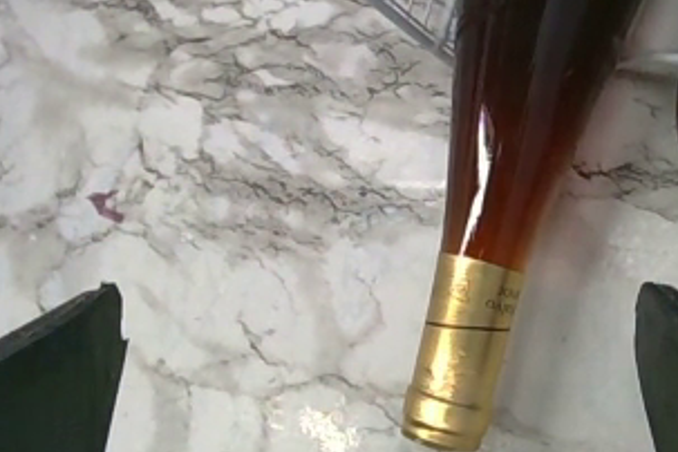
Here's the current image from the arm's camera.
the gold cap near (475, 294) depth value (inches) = 11.2
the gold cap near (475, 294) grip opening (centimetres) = 2.6
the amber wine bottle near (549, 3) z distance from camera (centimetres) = 27.6
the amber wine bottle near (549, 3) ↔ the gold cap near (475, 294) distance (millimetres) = 95
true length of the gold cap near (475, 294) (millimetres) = 61
